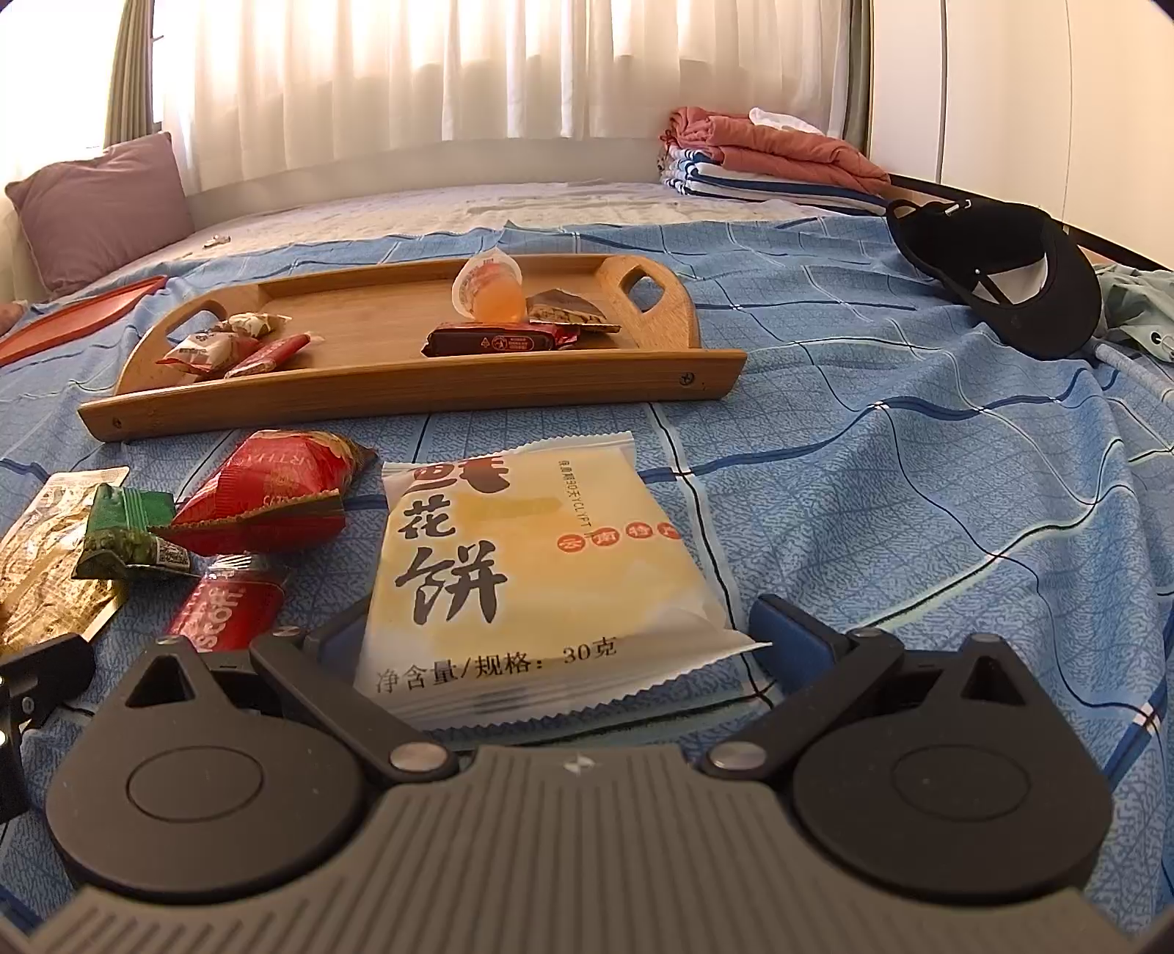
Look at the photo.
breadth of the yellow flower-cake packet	76 mm.
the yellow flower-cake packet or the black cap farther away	The black cap.
